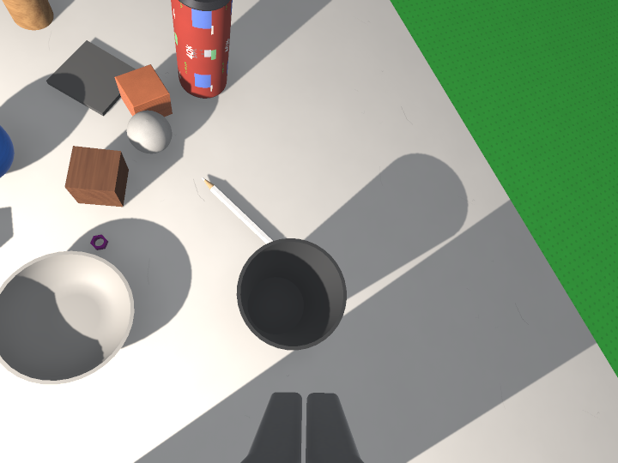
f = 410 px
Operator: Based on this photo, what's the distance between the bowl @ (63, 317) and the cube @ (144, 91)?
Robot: Approximately 22.8 centimetres.
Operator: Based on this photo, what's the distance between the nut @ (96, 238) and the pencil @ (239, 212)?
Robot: Approximately 13.8 centimetres.
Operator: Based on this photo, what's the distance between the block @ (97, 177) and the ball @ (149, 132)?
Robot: Approximately 6.5 centimetres.
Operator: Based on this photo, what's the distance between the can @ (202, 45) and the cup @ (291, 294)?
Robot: Approximately 25.5 centimetres.
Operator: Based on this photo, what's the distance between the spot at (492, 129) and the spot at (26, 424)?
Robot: Approximately 185.9 centimetres.
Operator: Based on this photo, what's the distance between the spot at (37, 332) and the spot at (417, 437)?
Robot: Approximately 37.0 centimetres.
